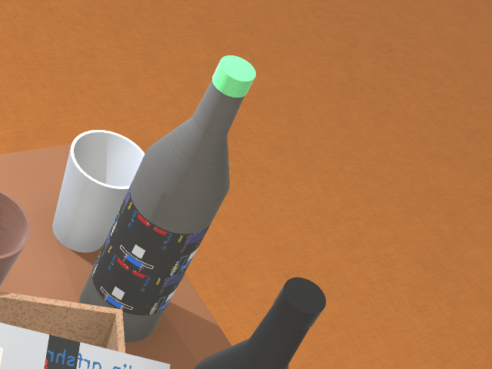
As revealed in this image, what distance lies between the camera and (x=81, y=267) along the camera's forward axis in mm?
1137

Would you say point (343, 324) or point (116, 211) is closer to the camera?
point (116, 211)

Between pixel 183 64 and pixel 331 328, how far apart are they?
0.698 metres

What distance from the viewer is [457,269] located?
94.21 inches

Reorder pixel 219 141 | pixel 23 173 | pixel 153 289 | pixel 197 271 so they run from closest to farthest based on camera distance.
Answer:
pixel 219 141 < pixel 153 289 < pixel 23 173 < pixel 197 271

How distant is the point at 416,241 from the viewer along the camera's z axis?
2405 millimetres

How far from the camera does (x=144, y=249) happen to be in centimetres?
101.3

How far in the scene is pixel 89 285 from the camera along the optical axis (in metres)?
1.083

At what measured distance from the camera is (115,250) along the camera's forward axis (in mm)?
1035

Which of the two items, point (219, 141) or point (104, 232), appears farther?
point (104, 232)

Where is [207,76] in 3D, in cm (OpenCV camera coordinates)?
(-8.2, -22.7, 252.8)

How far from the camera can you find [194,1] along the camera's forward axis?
2.708 metres

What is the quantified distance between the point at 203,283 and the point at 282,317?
4.349ft

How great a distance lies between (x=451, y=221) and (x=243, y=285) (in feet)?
1.890

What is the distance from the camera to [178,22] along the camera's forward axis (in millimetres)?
2627

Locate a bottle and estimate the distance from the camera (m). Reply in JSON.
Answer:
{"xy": [169, 207], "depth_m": 0.979}

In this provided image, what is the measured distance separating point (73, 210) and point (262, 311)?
3.373 feet

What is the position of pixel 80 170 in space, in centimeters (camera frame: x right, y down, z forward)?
(-14.9, -1.3, 107.9)
